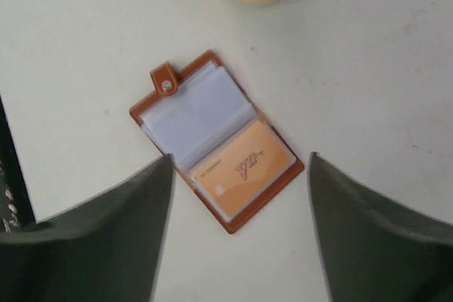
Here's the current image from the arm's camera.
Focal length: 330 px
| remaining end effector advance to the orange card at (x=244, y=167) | 9.2 cm. |
